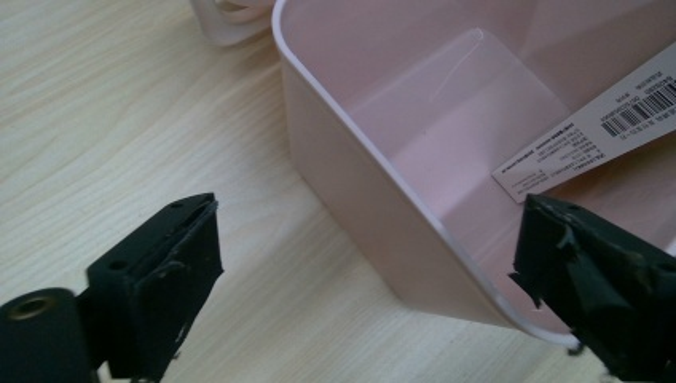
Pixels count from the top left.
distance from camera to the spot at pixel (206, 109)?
9.9 in.
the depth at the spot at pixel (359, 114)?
10.2 in.
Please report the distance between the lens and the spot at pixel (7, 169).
8.8 in.
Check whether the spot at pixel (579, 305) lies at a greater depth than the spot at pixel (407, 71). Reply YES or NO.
NO.
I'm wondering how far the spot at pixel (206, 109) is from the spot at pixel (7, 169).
5.2 in.
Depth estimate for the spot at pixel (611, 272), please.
2.7 in.
